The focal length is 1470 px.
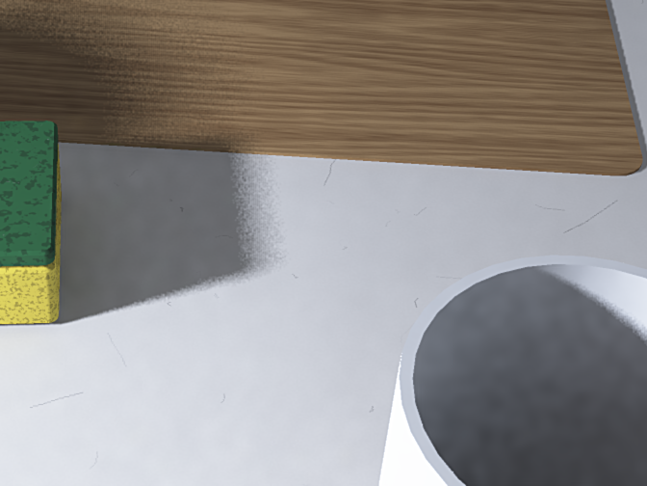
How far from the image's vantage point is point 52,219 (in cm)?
43.0

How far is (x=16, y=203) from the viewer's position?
0.433 m

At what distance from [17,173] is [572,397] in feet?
0.591

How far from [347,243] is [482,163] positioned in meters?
0.064

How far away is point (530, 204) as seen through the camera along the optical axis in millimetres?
498

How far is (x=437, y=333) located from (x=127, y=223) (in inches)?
6.68

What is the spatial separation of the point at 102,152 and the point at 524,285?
20.2 cm

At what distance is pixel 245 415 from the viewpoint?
42.2cm

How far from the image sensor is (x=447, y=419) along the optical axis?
36.8 centimetres

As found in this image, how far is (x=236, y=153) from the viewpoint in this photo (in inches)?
19.89

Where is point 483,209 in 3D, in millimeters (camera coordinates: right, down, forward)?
(54, -11, 494)

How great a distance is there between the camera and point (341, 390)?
43.2 cm

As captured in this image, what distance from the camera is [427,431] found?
1.193ft

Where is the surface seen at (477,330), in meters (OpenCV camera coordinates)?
(0.036, 0.021, 0.349)

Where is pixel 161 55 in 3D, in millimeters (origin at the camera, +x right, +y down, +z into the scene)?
(-60, -69, 540)

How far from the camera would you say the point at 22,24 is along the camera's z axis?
548 mm

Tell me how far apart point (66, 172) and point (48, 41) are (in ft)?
0.237
